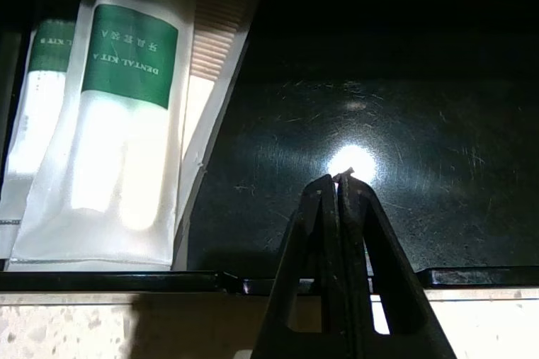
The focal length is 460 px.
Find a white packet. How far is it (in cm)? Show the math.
Pixel: (51, 37)
Edge pixels: (8, 257), (58, 12)
Size in the image = √((58 - 8)² + (257 - 12)²) = 250 px
Real size ≈ 7.8 cm
Distance = focal length × real size / size in the image = 460 × 7.8 / 250 = 14.4 cm
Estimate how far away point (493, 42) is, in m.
0.163
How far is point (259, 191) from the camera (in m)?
0.158
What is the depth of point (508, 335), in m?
0.148
